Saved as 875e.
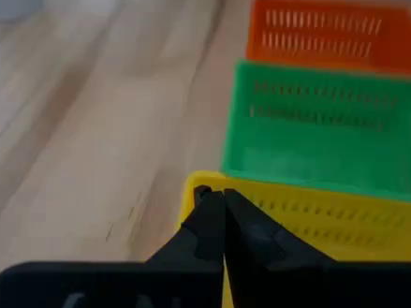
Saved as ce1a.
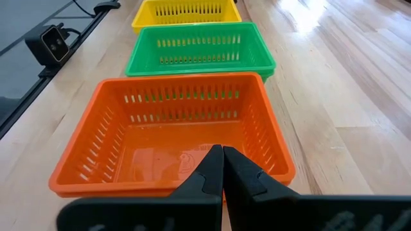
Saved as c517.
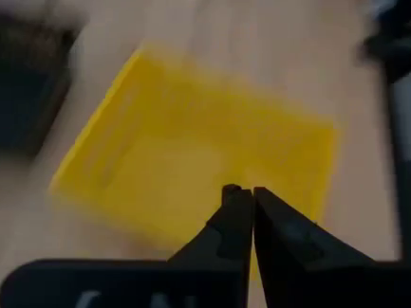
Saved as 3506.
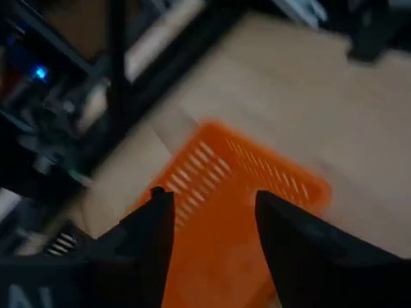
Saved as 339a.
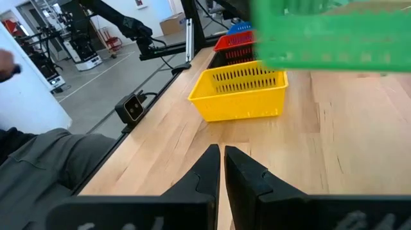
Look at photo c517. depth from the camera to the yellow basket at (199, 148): 0.258 m.
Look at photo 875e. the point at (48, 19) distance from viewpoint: 0.399 m.
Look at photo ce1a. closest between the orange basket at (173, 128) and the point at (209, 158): The point at (209, 158).
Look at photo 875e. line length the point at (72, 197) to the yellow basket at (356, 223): 0.219 m.
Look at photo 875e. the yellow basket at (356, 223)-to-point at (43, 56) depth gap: 0.152 m.
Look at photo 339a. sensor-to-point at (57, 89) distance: 3.651 m.
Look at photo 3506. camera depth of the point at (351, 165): 0.203 m.
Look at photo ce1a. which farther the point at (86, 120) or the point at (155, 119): The point at (155, 119).
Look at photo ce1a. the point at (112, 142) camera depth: 0.202 m.
